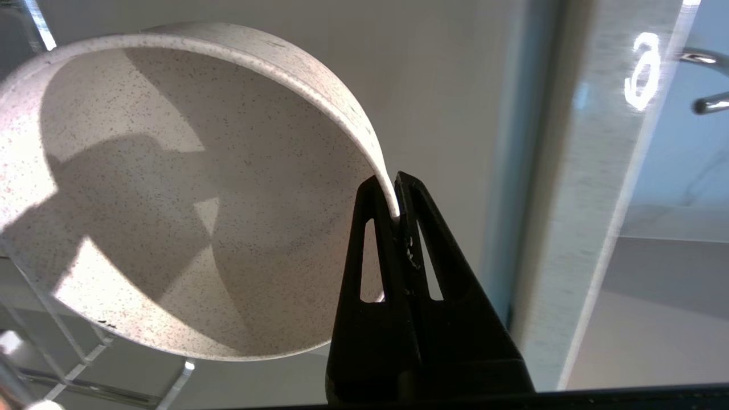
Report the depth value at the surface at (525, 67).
Roughly 0.222 meters
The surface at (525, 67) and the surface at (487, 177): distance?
Roughly 0.076 meters
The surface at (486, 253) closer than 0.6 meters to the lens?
Yes
